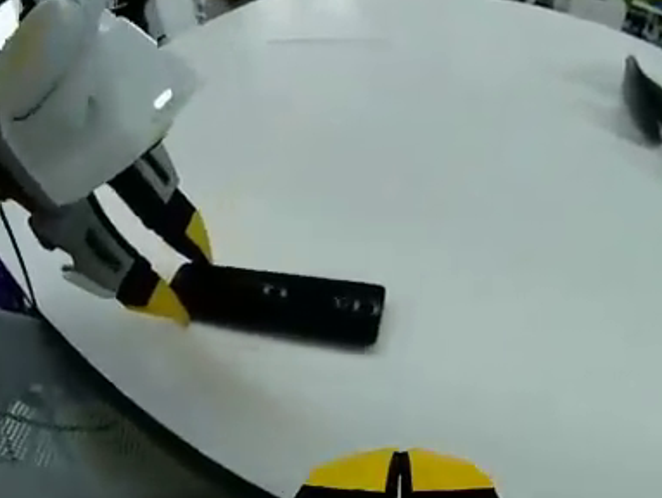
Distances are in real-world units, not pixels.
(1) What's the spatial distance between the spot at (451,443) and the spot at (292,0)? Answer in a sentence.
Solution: The estimated distance from the spot at (292,0) to the spot at (451,443) is 114cm.
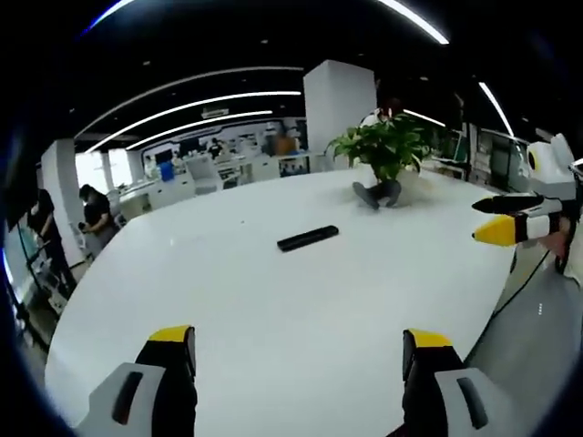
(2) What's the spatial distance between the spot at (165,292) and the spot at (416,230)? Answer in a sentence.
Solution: The estimated distance from the spot at (416,230) to the spot at (165,292) is 61cm.
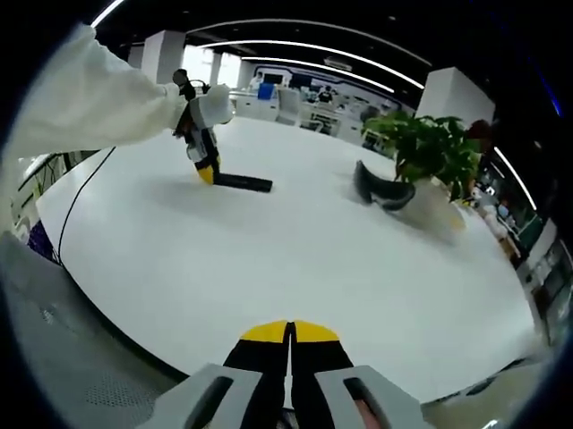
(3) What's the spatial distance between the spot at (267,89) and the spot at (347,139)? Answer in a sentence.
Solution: The estimated distance from the spot at (347,139) to the spot at (267,89) is 182cm.
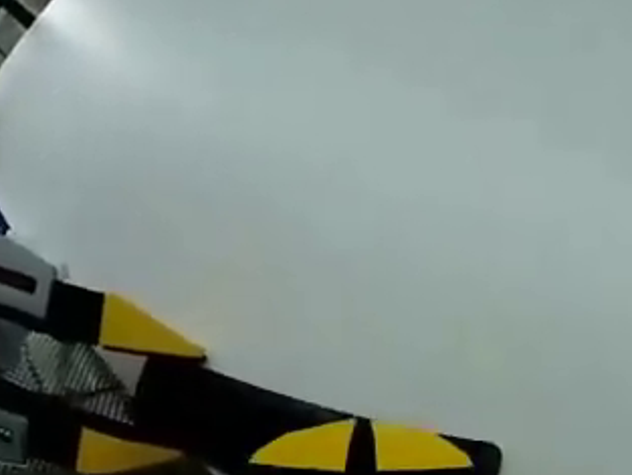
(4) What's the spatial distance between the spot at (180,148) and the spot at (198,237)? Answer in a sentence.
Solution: The estimated distance from the spot at (198,237) to the spot at (180,148) is 6cm.
